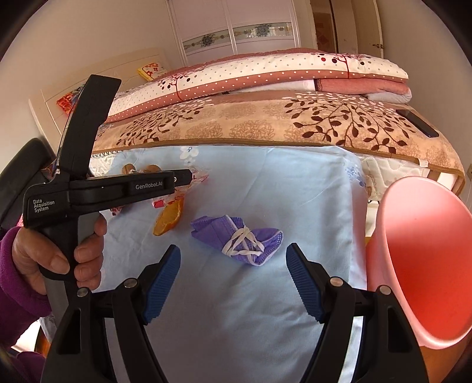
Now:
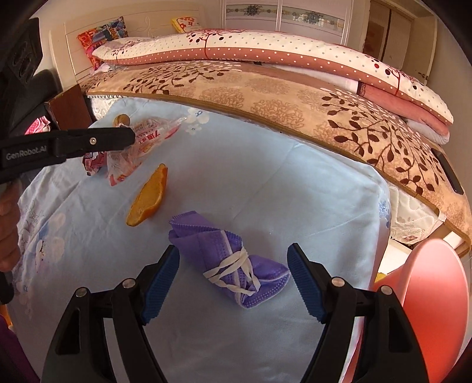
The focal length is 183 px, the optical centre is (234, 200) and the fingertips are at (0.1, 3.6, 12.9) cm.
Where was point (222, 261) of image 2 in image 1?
[232, 235]
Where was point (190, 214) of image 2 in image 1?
[203, 217]
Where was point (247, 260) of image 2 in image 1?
[250, 233]
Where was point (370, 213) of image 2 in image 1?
[339, 179]
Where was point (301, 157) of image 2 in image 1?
[275, 157]
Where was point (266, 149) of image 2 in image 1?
[248, 160]
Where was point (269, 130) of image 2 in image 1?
[246, 146]
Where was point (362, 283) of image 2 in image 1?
[345, 227]
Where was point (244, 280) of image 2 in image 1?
[251, 245]
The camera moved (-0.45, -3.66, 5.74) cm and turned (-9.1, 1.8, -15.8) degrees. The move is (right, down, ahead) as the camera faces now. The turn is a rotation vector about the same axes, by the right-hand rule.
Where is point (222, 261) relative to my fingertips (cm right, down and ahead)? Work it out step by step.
In image 1: (232, 235)
Lens distortion: small
With the camera's turn undone = (232, 235) rotated by (9.1, -1.8, 15.8) degrees = (221, 203)
Parallax in y = 203 - 261 = -58 px
Pixels from centre = 203 - 200 = 3 px
Depth = (focal length × move down - pixels from centre × move ahead) / parallax = (183 × (-3.66) - 3 × 5.74) / (-58) = (-669.78 - 17.22) / (-58) = -687 / (-58) = 11.8 cm
Right of the camera ≈ -0.8 cm
Down from the camera ≈ 4.1 cm
From the fingertips = (right, down, depth) - fingertips = (-0.8, 4.1, 11.8) - (0.1, 3.6, 12.9) = (-0.9, 0.5, -1.1) cm
Would closing now pinch that exact spot? yes
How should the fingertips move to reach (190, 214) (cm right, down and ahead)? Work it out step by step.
In image 1: (203, 217)
Lens distortion: small
With the camera's turn undone = (203, 217) rotated by (9.1, -1.8, 15.8) degrees = (198, 178)
Parallax in y = 178 - 214 = -36 px
Pixels from centre = 178 - 200 = -22 px
Depth = (focal length × move down - pixels from centre × move ahead) / parallax = (183 × (-3.66) - (-22) × 5.74) / (-36) = (-669.78 - (-126.28)) / (-36) = -543.5 / (-36) = 15.1 cm
Right of the camera ≈ -3.8 cm
Down from the camera ≈ 1.2 cm
From the fingertips = (right, down, depth) - fingertips = (-3.8, 1.2, 15.1) - (0.1, 3.6, 12.9) = (-3.9, -2.4, 2.2) cm
Would closing now pinch that exact spot? no
